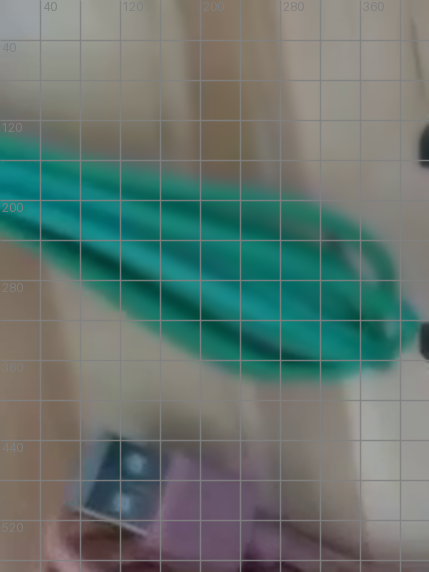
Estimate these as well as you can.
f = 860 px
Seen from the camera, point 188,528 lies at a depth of 0.13 meters.
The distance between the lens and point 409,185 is 0.15 meters.
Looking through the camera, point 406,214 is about 0.15 meters away.
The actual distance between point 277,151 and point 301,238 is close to 0.02 meters.
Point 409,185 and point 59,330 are 0.07 meters apart.
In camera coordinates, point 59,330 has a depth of 0.14 meters.
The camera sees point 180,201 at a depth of 0.13 meters.
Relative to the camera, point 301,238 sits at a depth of 0.14 meters.
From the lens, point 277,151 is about 0.15 meters away.
